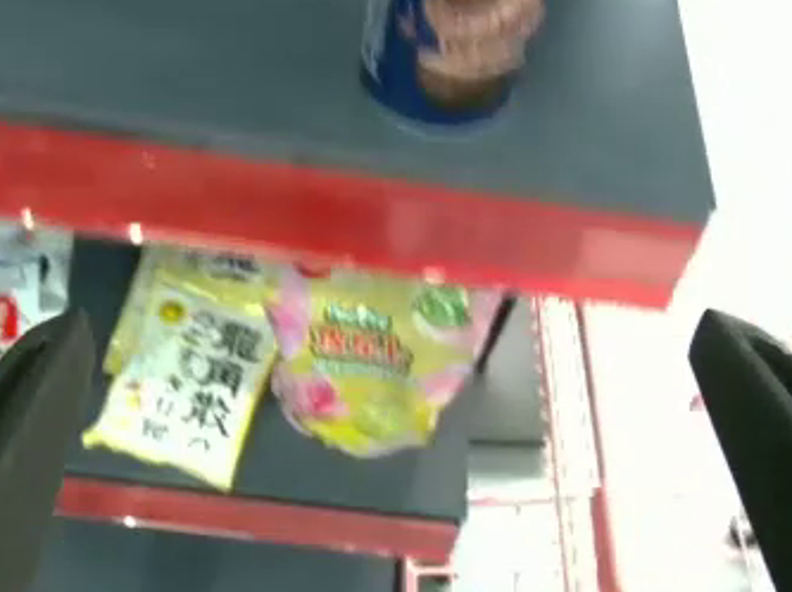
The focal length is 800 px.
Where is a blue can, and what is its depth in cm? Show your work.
Pixel: (443, 39)
Edges: (365, 29), (536, 29)
Span in the image = 536 - 365 = 171 px
Real span ≈ 6.1 cm
Depth = focal length × real span / span in the image = 800 × 6.1 / 171 = 28.5 cm
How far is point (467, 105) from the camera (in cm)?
29.8
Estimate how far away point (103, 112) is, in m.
0.31
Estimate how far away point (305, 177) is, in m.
0.30
